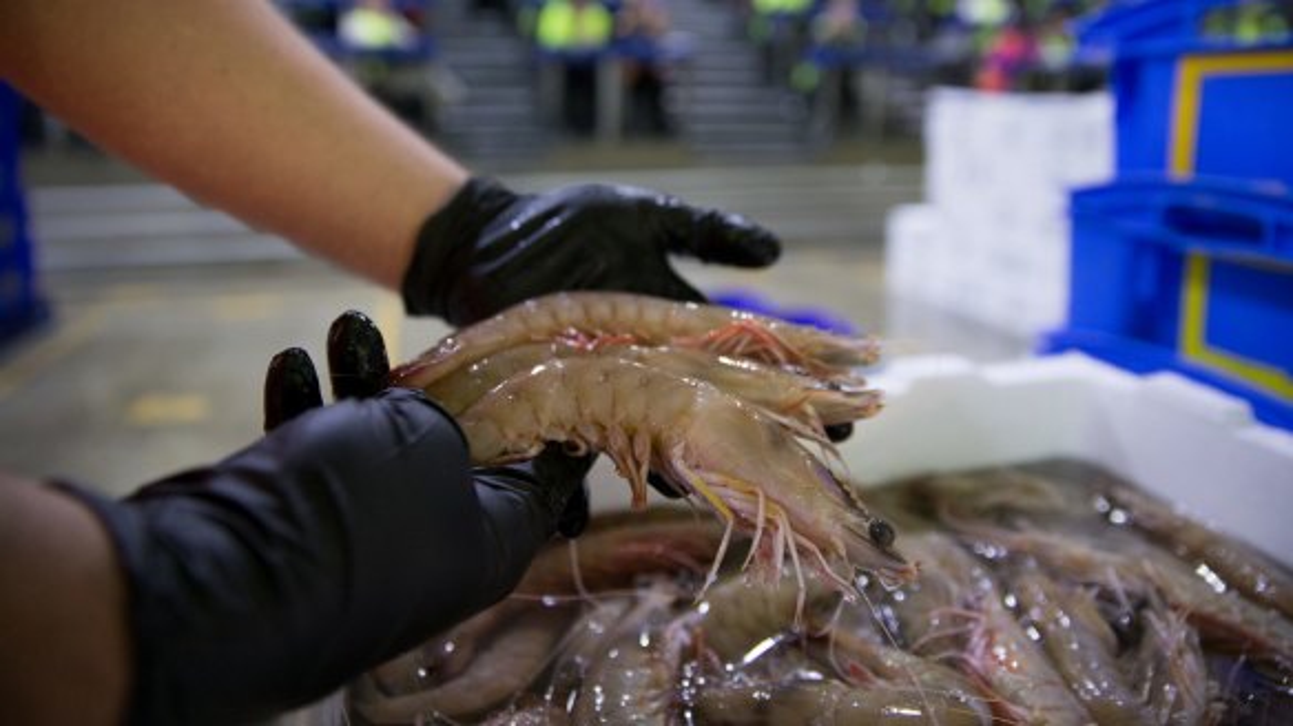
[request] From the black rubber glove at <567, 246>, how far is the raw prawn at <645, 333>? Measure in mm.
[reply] 59 mm.
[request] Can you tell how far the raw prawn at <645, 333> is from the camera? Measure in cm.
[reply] 58.1 cm.
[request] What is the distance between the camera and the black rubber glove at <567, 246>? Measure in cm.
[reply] 61.6 cm.
